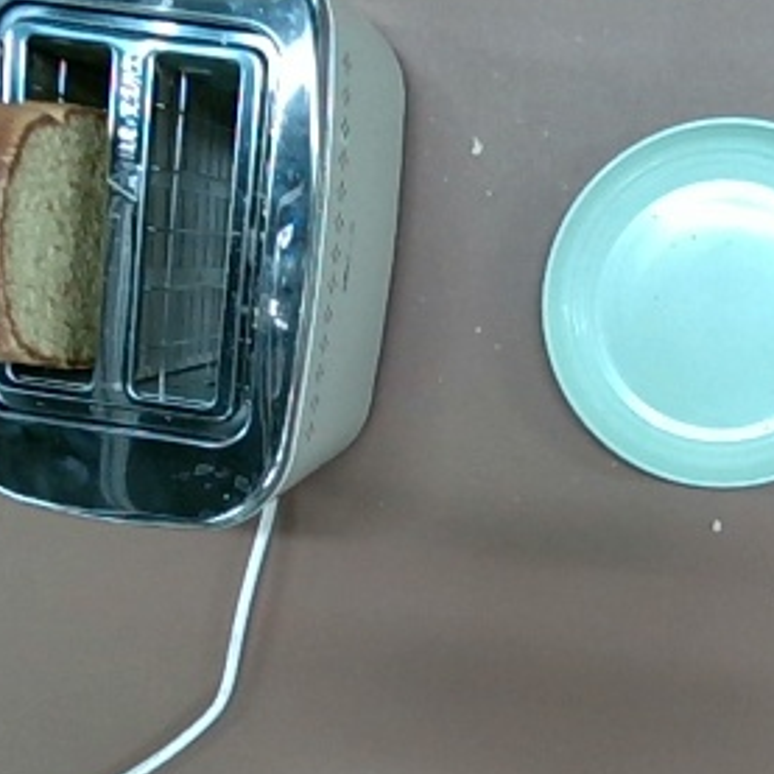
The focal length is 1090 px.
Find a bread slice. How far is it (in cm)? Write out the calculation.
Pixel: (32, 199)
Opposite edges: (32, 104), (32, 364)
Size in the image = 364 - 104 = 260 px
Real size ≈ 9.9 cm
Distance = focal length × real size / size in the image = 1090 × 9.9 / 260 = 41.5 cm
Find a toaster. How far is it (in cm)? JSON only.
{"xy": [244, 88], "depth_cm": 42.2}
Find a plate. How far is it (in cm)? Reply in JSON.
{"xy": [727, 275], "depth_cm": 59.9}
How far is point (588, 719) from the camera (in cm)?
65.7
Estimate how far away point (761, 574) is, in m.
0.635
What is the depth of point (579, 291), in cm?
59.8
